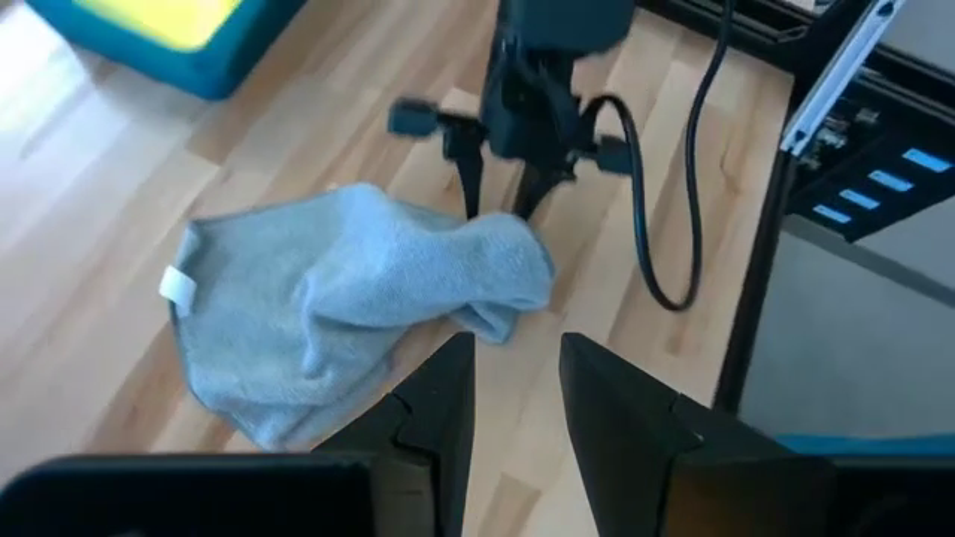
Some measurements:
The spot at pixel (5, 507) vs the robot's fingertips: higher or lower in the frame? lower
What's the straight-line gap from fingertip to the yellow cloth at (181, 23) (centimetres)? ~44.4 cm
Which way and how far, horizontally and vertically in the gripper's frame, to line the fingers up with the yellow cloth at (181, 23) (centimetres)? left 25.8 cm and up 11.4 cm
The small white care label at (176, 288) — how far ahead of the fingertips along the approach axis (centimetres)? ~22.6 cm
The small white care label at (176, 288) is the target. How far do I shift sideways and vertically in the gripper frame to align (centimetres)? left 23.2 cm and down 7.5 cm
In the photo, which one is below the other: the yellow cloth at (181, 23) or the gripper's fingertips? the gripper's fingertips
